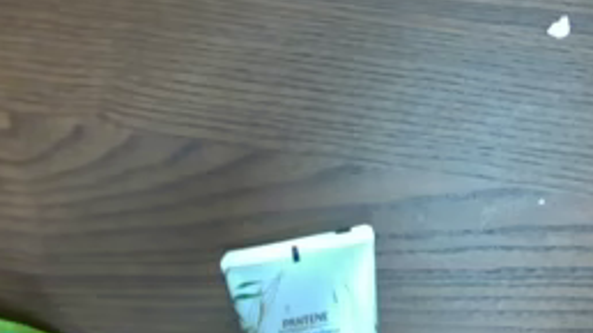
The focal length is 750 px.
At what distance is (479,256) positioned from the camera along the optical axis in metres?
0.38

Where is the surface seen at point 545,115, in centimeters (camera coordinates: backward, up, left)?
(-38.1, 2.6, -12.7)

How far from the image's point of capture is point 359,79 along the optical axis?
0.39m

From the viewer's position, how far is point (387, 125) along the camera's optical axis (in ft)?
1.26

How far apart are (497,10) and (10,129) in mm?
263

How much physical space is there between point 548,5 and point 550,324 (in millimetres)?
162

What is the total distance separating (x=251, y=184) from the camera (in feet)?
1.27

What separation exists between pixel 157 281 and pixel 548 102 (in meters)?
0.22

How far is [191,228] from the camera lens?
38.6cm

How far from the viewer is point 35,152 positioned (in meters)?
0.39

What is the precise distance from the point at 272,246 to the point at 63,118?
13.0 cm

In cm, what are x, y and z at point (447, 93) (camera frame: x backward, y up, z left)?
(-38.4, 3.8, -7.7)

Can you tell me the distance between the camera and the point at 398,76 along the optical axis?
0.39 metres

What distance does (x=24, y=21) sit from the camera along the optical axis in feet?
1.30

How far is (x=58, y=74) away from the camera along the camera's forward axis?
39.4 cm

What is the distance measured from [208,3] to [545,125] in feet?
0.61

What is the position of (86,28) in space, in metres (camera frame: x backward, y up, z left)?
(-0.395, 0.074, 0.112)

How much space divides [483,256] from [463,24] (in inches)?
4.70
